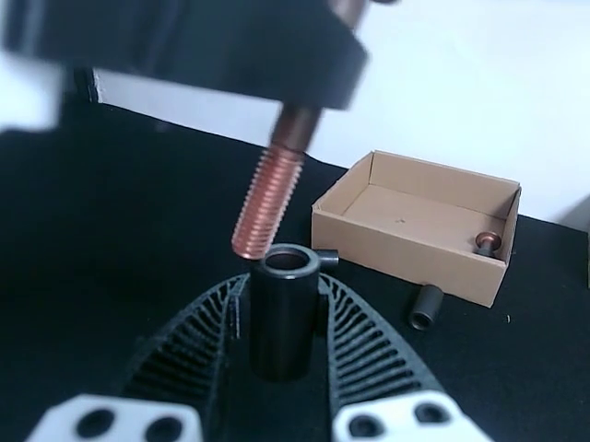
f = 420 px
> which one is more distant the point at (x=76, y=262) or the point at (x=395, y=54)
The point at (x=395, y=54) sits farther back.
> What depth would a depth sensor at the camera report for the point at (x=198, y=205)?
Roughly 13.1 in.
> What distance is there between the point at (x=377, y=346) and the point at (x=76, y=262)?
It's about 9.0 in.
> Any idea how far the point at (x=87, y=135) is from the point at (x=395, y=54)?
It comes to 13.2 in.
> If you measured from the camera, would the point at (x=87, y=135) or the point at (x=263, y=206) be closer?
The point at (x=263, y=206) is the nearer one.
> Who's farther from the camera here, the point at (x=544, y=310) or the point at (x=377, y=346)?
The point at (x=544, y=310).
